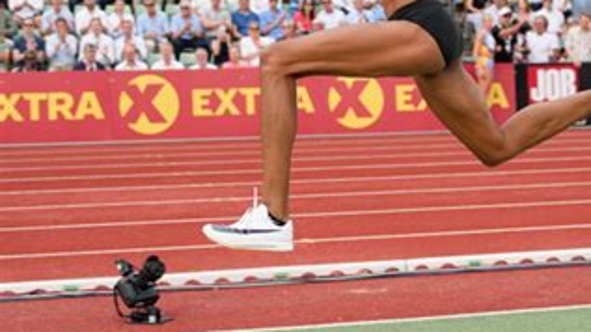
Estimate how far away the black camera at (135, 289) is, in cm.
611.3
